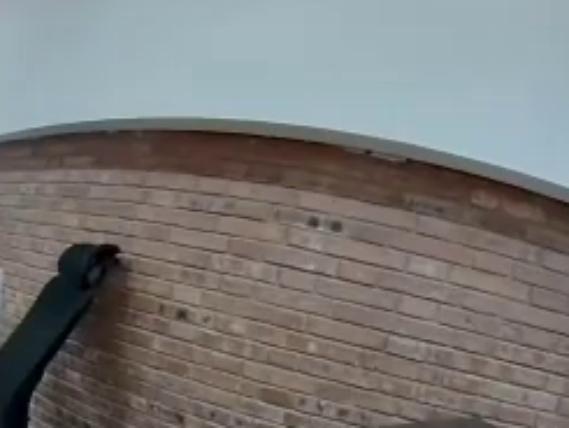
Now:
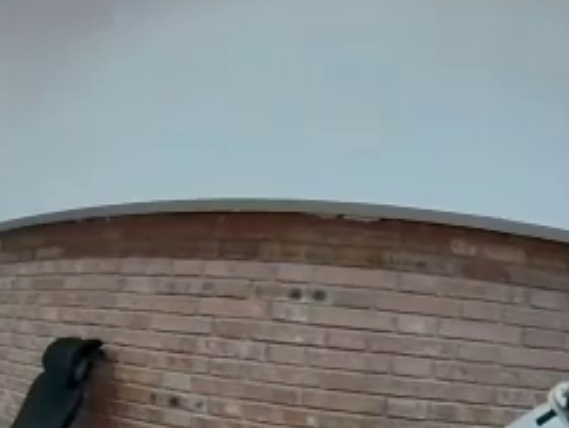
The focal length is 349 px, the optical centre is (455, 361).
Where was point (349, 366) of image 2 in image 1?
[356, 298]
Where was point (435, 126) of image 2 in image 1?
[473, 76]
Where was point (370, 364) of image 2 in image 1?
[377, 299]
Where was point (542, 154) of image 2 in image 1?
out of view
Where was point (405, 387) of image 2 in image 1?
[407, 327]
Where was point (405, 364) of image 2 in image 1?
[411, 304]
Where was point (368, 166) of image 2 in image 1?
[402, 105]
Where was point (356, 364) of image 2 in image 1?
[363, 297]
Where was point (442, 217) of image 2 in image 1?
[467, 164]
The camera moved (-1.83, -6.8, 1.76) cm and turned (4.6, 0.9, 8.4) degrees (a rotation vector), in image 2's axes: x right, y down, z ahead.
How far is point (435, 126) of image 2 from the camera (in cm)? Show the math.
Same point in image 1: (473, 76)
Lens distortion: too large to triangulate
Depth by eye ≈ 78.4 cm
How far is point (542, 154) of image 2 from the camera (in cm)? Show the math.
Same point in image 1: out of view, so can't triangulate
Depth by eye ≈ 80.7 cm
